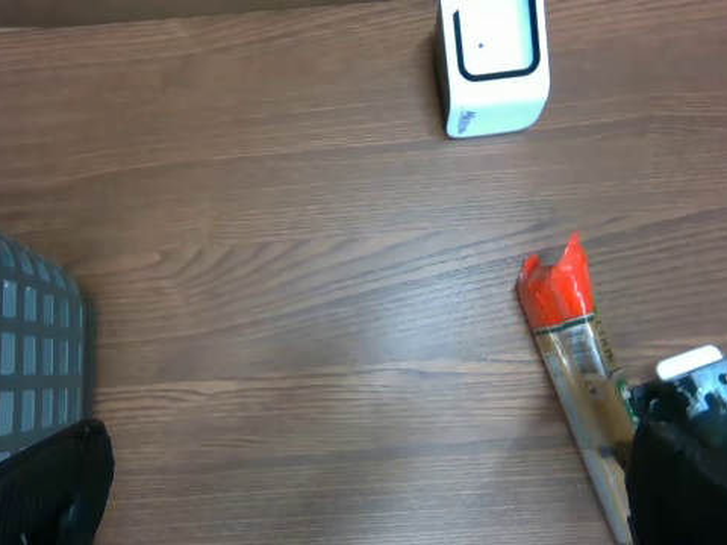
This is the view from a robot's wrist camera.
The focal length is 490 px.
the small white box scanner relative offset (hand frame) - Right: 11.1 centimetres; up: 7.5 centimetres; forward: 40.5 centimetres.
